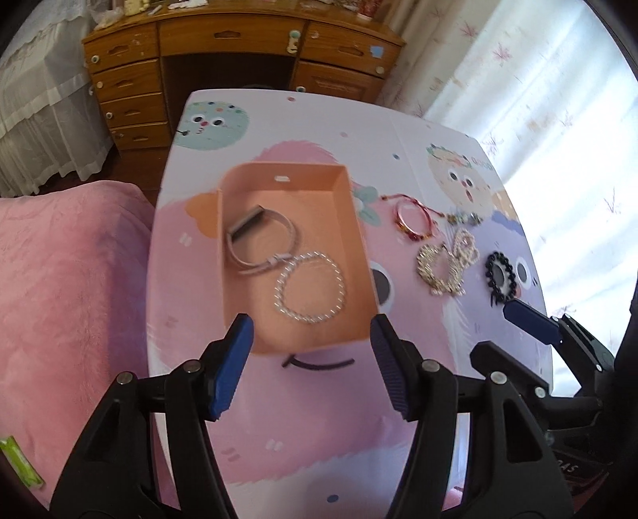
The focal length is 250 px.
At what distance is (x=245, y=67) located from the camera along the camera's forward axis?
2.192 feet

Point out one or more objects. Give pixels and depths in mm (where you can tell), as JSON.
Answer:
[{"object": "pink bed", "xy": [68, 280]}, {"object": "pale watch", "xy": [259, 236], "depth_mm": 248}, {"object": "black bead bracelet", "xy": [501, 276]}, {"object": "gold chain", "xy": [437, 270]}, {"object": "red bracelet", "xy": [413, 218]}, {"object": "pearl bracelet", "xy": [465, 246]}]

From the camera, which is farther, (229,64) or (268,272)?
(229,64)

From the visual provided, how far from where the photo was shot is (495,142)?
446 millimetres

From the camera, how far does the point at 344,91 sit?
2.619ft

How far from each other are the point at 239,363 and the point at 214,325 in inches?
5.17

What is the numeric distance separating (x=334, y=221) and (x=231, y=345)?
20.9 cm

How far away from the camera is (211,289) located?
219 mm

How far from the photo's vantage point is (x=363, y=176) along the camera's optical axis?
321 mm

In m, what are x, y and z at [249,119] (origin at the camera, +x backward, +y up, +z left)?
(-0.318, 0.195, 0.095)

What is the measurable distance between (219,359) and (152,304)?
0.170 meters

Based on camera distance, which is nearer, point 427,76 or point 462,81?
point 462,81

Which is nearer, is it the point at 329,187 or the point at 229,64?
the point at 329,187

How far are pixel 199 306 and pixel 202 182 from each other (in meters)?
0.143

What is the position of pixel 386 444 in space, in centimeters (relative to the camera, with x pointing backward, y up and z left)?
(-19.2, -20.7, -7.9)

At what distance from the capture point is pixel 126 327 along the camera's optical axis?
0.359 m

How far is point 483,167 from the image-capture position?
446 mm

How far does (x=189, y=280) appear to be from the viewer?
8.51 inches
